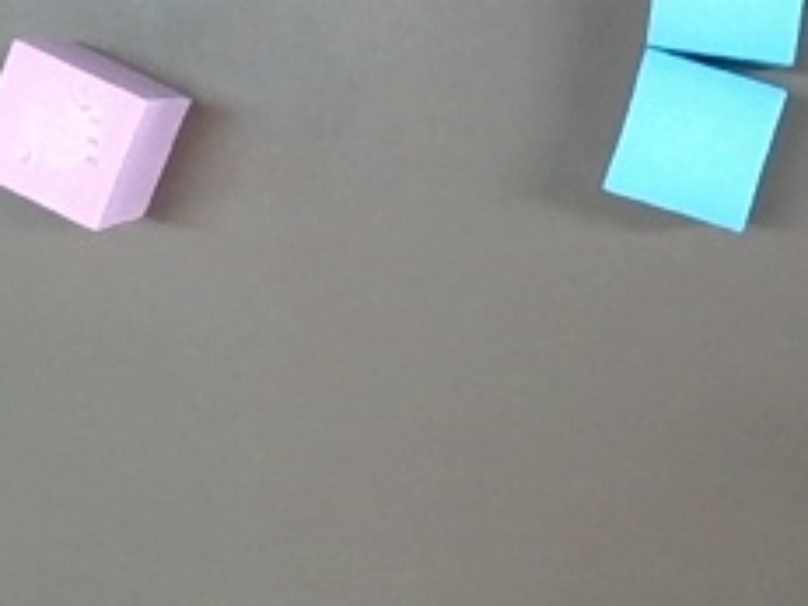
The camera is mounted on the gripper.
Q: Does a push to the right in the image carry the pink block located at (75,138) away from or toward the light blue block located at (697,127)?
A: Toward
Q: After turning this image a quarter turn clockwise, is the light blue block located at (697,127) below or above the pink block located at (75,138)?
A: Below
